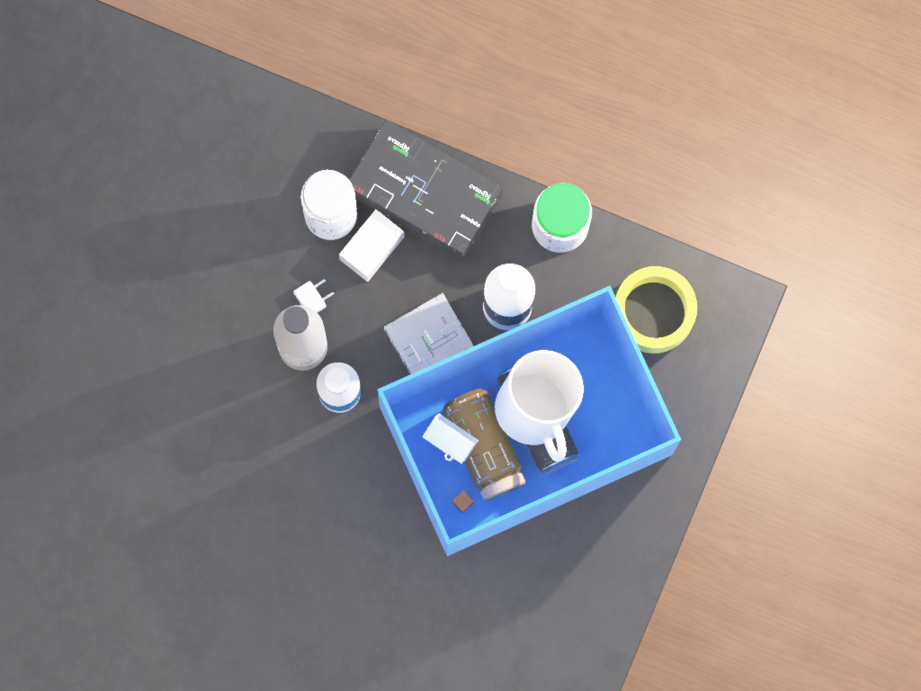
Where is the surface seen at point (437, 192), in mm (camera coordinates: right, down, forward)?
(-28, -185, 4404)

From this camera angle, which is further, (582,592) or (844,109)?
(844,109)

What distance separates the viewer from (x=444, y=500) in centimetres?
441.1

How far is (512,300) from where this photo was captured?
14.028ft

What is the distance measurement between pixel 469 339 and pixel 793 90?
1.045 m

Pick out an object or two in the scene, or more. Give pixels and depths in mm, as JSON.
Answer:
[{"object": "block", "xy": [462, 501], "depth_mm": 4392}, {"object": "jar", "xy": [329, 204], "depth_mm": 4317}]

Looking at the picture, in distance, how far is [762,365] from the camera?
521.6 centimetres

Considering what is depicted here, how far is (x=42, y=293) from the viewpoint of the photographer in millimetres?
4445

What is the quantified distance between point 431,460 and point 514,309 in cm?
24.0

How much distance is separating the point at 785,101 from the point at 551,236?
100.2 cm

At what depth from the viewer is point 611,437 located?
442.3 centimetres

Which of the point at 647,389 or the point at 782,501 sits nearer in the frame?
the point at 647,389

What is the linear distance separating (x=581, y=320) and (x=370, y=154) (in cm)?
32.9

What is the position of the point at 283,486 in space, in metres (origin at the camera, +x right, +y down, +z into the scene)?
(-0.215, 0.171, 4.415)

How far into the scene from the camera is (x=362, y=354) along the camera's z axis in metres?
4.437

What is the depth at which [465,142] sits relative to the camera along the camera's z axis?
5258 millimetres

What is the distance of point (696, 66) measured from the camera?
527.5 cm
